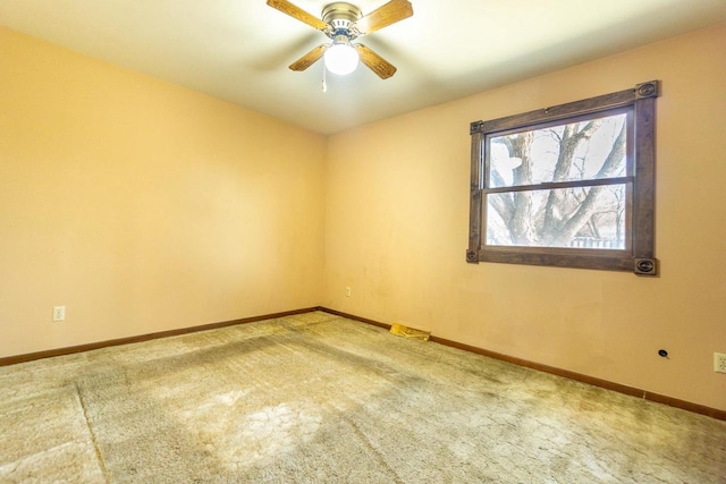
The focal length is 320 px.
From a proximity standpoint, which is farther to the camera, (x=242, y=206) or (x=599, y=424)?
(x=242, y=206)

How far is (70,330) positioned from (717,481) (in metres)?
4.25

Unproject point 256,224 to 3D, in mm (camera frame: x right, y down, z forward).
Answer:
(-1289, -207, 3928)

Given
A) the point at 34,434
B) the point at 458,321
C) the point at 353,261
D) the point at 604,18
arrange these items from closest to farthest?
the point at 34,434 → the point at 604,18 → the point at 458,321 → the point at 353,261

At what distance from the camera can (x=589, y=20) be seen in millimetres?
2094

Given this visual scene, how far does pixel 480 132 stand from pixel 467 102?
0.36 metres

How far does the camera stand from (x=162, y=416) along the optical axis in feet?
5.98

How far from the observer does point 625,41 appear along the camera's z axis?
89.7 inches

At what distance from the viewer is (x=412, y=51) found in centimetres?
252

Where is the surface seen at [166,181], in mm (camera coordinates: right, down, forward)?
(-1941, -593, 3188)

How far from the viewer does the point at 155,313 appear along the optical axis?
10.3 ft

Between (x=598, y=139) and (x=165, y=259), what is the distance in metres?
3.98

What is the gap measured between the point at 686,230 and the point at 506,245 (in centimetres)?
118

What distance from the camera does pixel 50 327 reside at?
2.62 metres

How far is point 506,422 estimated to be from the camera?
1880 mm

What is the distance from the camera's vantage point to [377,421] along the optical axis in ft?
6.07

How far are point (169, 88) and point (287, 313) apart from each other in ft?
9.28

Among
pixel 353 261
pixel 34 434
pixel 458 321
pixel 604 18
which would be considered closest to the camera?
pixel 34 434

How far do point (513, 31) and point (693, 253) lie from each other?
1917mm

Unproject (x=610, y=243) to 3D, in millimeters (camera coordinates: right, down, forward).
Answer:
(1889, 9, 2463)

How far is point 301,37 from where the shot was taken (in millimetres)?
2389

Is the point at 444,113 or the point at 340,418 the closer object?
the point at 340,418
